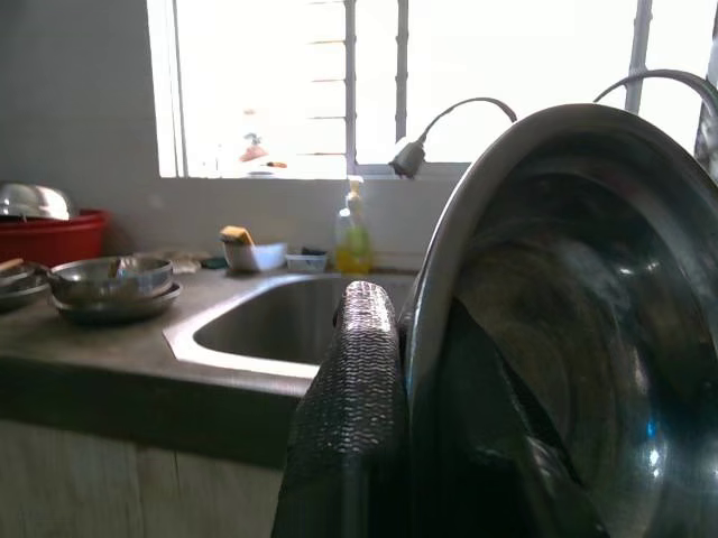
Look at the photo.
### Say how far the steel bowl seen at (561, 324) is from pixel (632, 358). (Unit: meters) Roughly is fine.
0.03m.

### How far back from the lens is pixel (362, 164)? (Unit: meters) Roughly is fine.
1.04m.

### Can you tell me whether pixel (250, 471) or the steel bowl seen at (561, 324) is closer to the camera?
The steel bowl seen at (561, 324).

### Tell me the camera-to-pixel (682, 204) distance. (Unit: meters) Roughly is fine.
0.14m.

